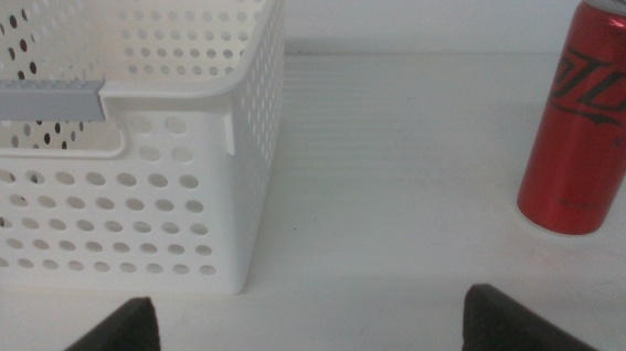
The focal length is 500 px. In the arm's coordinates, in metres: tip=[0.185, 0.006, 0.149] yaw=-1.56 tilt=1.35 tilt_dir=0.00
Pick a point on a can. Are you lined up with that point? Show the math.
Can: at (587, 123)
Spot straight below the gripper: below the image
Error right in the image ~ 0.157 m
Error up in the image ~ 0.166 m
Image right, in the arm's axes = (cos(yaw), sin(yaw)) = (cos(-1.56), sin(-1.56)) = (0.011, -1.000)
Image up, in the arm's axes = (-sin(yaw), cos(yaw)) = (1.000, 0.011)
Move = error right * image right + error up * image up = 0.157 * (0.011, -1.000) + 0.166 * (1.000, 0.011) = (0.168, -0.155) m
Goal = tip + move = (0.185, 0.006) + (0.168, -0.155) = (0.353, -0.149) m
Length of the move = sqrt(0.168**2 + (-0.155)**2) = 0.229 m
Lined up (within 0.02 m)? 0.229 >= 0.02, so no
